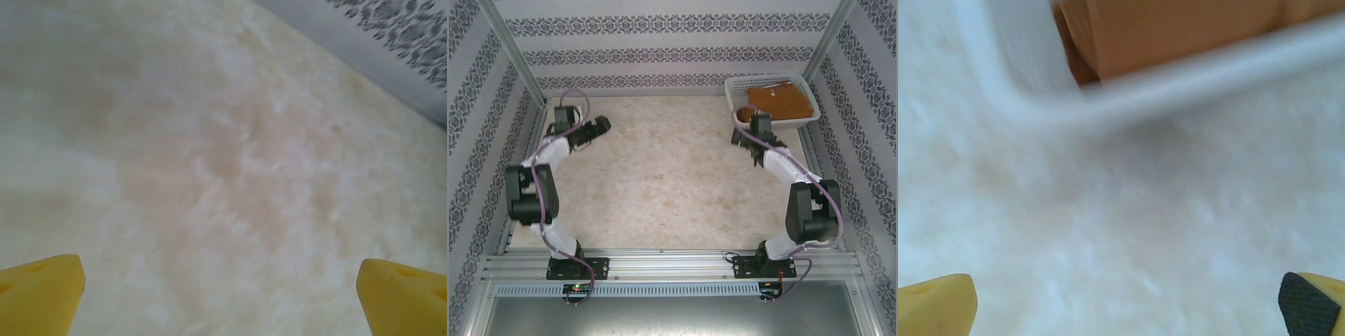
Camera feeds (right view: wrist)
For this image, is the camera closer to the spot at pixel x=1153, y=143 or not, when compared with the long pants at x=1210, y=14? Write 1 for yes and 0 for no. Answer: 0
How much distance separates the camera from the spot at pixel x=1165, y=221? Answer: 22.1 cm
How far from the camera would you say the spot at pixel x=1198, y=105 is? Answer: 25.2 cm
